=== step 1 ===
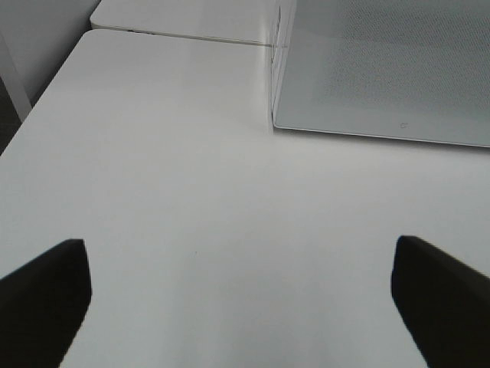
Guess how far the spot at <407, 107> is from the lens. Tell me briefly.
It's 46.1cm away.
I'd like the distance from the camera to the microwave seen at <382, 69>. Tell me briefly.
Depth: 42.5cm.
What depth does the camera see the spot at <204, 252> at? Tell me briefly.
The camera is 38.9cm from the spot at <204, 252>.
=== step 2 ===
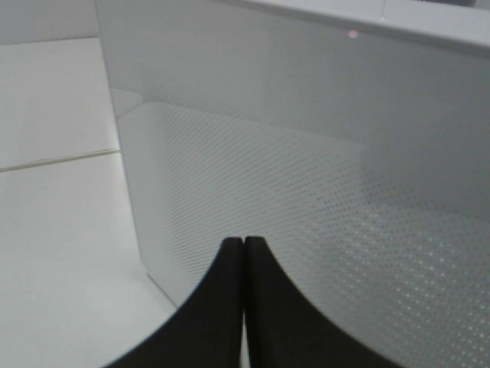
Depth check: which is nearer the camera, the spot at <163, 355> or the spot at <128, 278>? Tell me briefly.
I'd say the spot at <163, 355>.
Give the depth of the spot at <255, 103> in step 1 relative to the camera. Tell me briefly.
Estimated at 55.8cm.
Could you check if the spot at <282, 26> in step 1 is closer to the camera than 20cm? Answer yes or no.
no
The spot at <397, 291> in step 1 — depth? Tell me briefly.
Depth: 11.9cm.
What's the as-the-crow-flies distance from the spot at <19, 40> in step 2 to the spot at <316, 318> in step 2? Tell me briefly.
My estimate is 102.6cm.
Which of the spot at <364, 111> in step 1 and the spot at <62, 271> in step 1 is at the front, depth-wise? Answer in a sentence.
The spot at <62, 271> in step 1 is closer to the camera.
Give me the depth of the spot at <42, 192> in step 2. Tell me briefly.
I'd estimate 44.7cm.
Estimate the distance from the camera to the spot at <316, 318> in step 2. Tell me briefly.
The camera is 7.4cm from the spot at <316, 318> in step 2.
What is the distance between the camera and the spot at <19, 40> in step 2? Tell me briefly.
The depth is 88.7cm.
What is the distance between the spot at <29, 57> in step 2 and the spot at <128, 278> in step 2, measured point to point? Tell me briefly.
I'd say 73.5cm.
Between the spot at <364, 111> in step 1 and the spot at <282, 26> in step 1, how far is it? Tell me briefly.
Best guess: 14.6cm.
